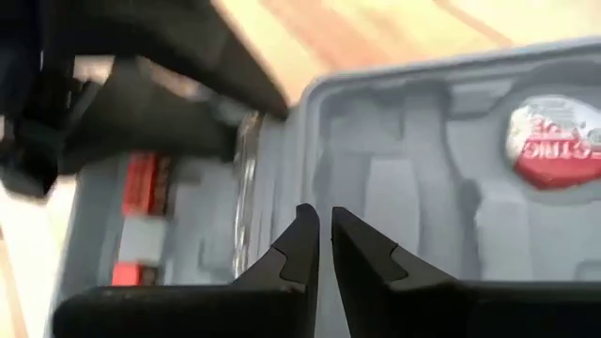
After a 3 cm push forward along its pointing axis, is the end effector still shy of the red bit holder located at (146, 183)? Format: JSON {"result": true}
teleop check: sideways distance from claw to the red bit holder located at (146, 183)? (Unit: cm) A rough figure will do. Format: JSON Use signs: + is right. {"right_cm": -9}
